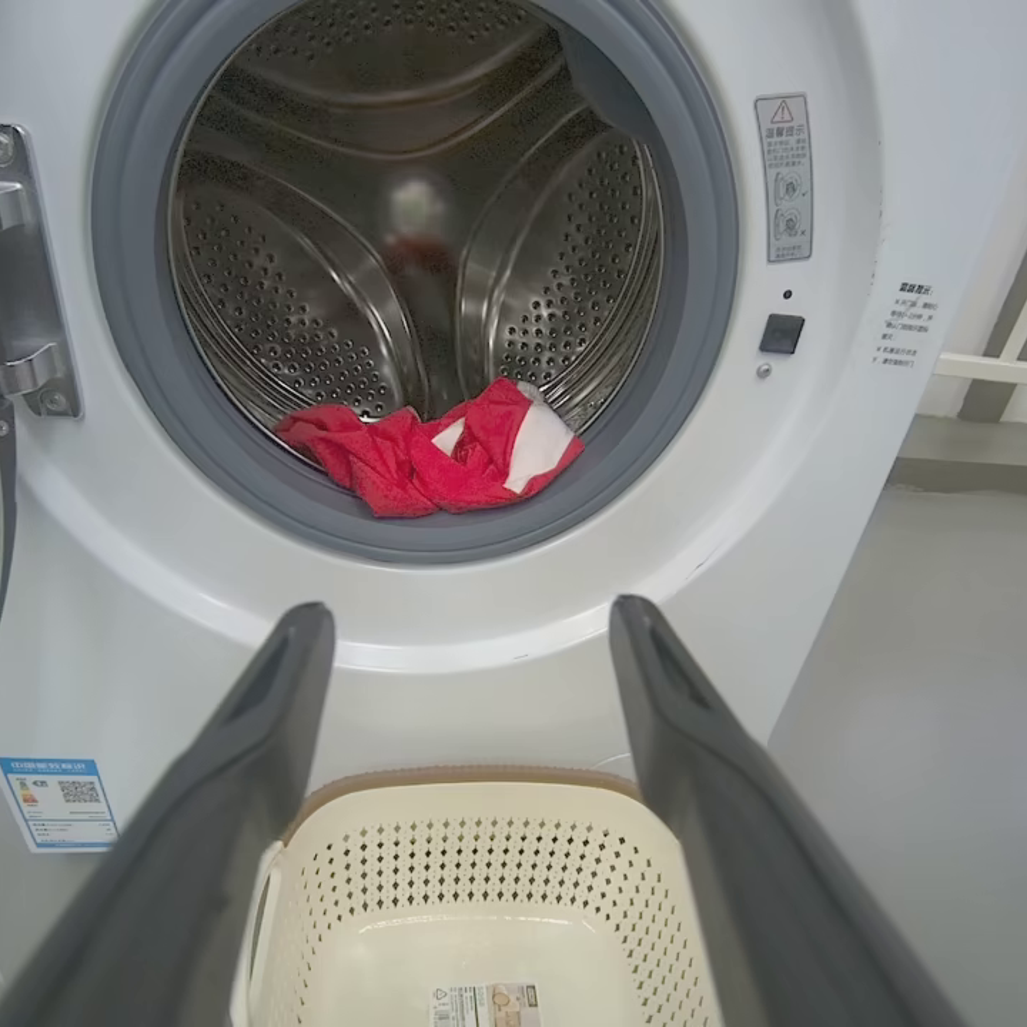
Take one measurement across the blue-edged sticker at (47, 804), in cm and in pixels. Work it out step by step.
Real size: about 7.3 cm
Opposite edges: (13, 804), (109, 804)
Size in the image = 109 - 13 = 96 px
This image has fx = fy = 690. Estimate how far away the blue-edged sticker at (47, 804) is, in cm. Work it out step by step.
Distance = focal length * real size / size in the image = 690 * 7.3 / 96 = 52.5 cm
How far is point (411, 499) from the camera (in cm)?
47.9
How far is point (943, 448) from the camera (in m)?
1.473
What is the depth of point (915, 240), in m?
0.372
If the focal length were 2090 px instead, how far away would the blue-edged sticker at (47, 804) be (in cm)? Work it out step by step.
Distance = focal length * real size / size in the image = 2090 * 7.3 / 96 = 158.9 cm
